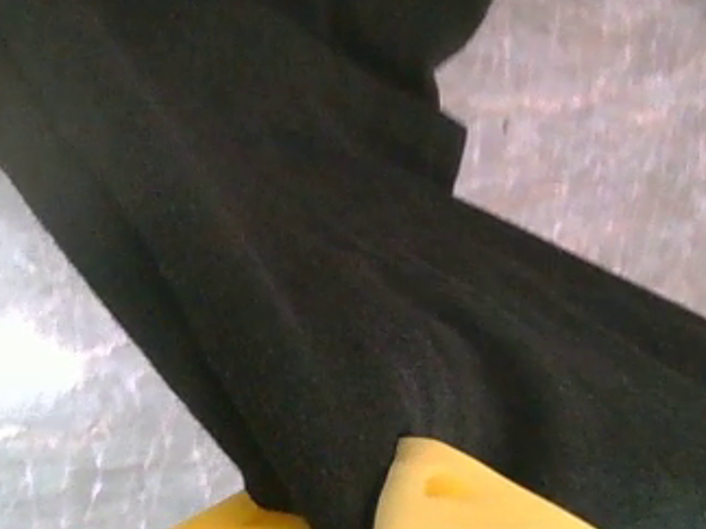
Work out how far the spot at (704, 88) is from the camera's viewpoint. 0.538 m
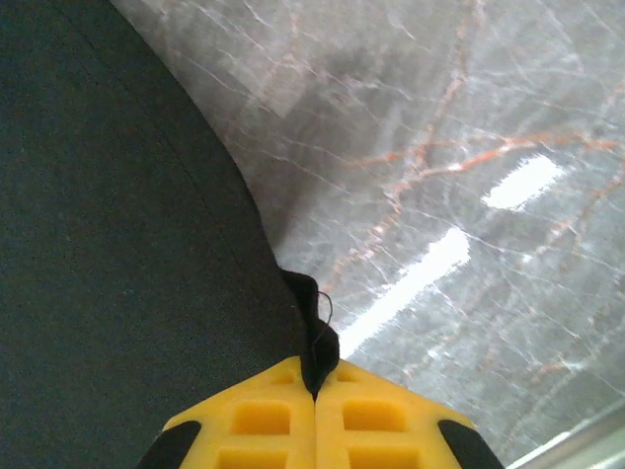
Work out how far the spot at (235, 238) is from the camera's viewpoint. 0.141 m
